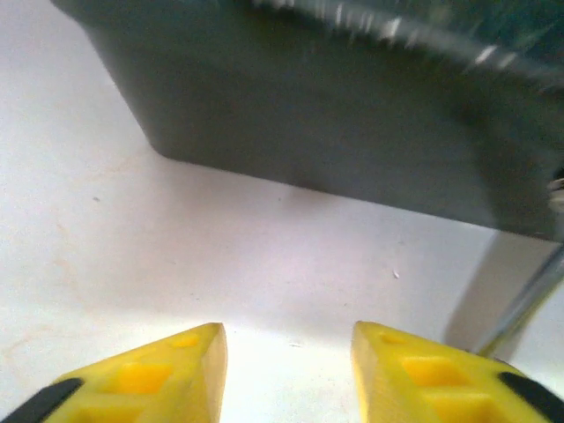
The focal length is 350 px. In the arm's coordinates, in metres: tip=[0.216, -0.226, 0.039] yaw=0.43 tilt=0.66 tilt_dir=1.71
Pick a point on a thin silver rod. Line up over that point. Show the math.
Thin silver rod: pixel (522, 307)
Spot straight below the gripper: (271, 326)
Error right in the image ≈ 0.101 m
Error up in the image ≈ 0.003 m
Image right, in the arm's axes = (cos(yaw), sin(yaw)) = (cos(0.43), sin(0.43)) = (0.909, 0.417)
Image up, in the arm's axes = (-sin(yaw), cos(yaw)) = (-0.417, 0.909)
Move = error right × image right + error up × image up = 0.101 × (0.909, 0.417) + 0.003 × (-0.417, 0.909) = (0.091, 0.045) m
New position = tip + move = (0.216, -0.226) + (0.091, 0.045) = (0.307, -0.181) m
Distance to move = √(0.091² + 0.045²) = 0.102 m
Lined up before moving (within 0.02 m)? 0.102 ≥ 0.02, so no
